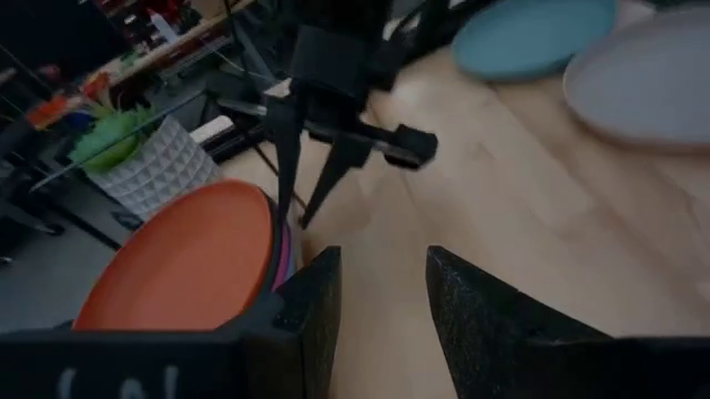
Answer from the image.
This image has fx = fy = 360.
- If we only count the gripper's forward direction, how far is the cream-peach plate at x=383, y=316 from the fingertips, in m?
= 0.151
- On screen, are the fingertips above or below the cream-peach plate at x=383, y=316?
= above
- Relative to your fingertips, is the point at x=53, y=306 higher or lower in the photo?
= lower
